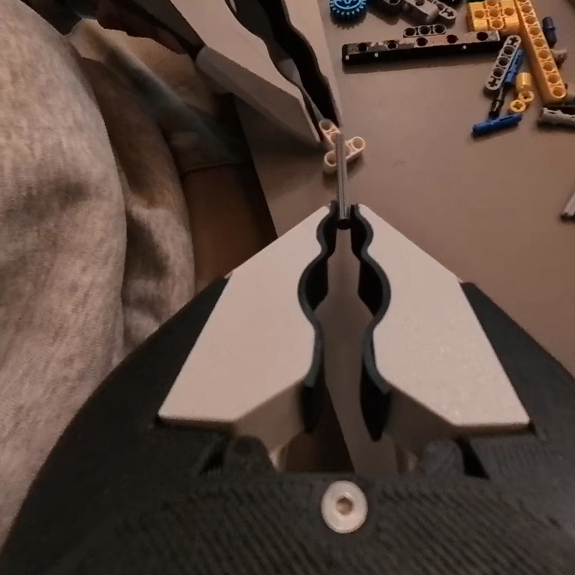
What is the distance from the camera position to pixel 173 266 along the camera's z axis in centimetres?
18.8

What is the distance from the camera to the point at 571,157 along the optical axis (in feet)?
0.531

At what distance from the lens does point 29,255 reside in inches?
5.63

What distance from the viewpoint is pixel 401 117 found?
18.6 centimetres

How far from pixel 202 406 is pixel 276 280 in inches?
1.37

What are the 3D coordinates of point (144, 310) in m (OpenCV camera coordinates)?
(-0.062, 0.008, 0.189)

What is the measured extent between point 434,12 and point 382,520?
239 mm

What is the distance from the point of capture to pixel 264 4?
0.164m

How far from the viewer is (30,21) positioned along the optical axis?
158mm

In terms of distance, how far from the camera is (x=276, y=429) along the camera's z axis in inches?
2.91

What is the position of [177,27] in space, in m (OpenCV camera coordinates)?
(-0.041, -0.099, 0.142)

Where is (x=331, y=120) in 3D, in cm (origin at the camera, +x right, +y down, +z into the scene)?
(2.3, -8.5, 18.2)

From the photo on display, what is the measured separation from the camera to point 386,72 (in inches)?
7.62

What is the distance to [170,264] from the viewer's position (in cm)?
18.8

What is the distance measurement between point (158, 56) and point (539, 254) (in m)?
0.241

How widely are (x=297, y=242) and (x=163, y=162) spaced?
0.409 ft
